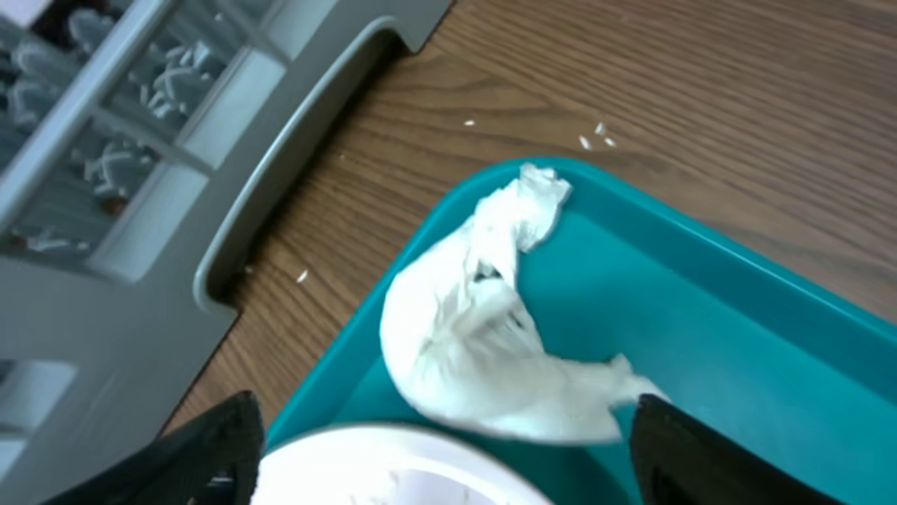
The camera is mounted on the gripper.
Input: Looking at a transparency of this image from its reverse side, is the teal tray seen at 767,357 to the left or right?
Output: Left
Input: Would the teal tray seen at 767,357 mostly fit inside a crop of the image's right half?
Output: Yes
